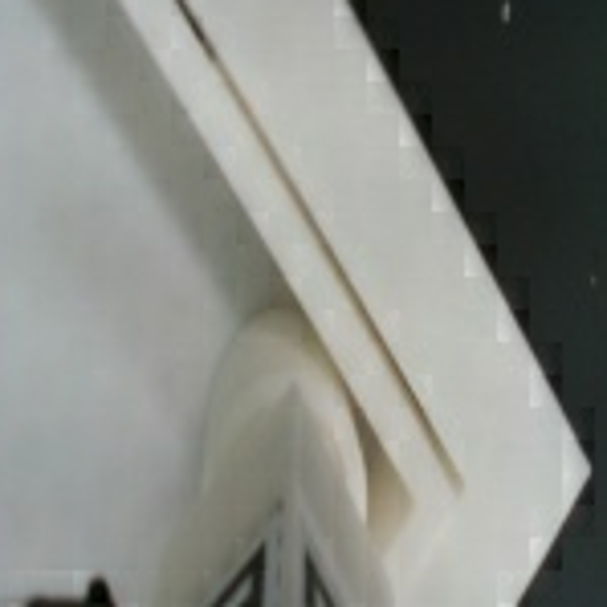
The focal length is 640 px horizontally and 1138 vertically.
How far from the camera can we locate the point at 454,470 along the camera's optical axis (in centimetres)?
12.8

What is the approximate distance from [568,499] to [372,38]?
0.07 metres

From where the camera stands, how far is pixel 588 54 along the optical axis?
0.15 metres

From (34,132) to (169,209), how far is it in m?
0.03

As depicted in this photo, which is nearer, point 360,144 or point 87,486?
point 360,144

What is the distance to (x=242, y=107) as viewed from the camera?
115 millimetres

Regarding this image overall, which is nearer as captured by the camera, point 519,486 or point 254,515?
point 254,515

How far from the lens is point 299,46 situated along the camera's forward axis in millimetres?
114

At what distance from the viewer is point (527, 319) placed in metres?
0.16

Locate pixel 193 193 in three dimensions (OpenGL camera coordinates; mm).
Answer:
(-24, 13, -141)

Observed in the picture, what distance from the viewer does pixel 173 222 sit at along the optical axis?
14.1cm

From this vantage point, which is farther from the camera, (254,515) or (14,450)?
(14,450)

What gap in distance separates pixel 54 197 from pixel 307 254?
5.7 cm

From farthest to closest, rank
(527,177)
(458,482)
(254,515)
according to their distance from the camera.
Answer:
1. (527,177)
2. (458,482)
3. (254,515)

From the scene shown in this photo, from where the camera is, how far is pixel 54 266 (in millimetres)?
141

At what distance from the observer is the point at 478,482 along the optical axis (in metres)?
0.13

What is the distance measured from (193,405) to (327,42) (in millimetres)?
59

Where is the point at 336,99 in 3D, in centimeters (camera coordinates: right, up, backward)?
(0.6, 2.1, -11.6)

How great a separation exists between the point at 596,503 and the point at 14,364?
14.2cm

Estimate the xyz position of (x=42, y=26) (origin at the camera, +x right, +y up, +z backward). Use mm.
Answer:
(-53, 32, -134)

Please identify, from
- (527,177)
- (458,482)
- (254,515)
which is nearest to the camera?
(254,515)

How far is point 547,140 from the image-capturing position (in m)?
0.15
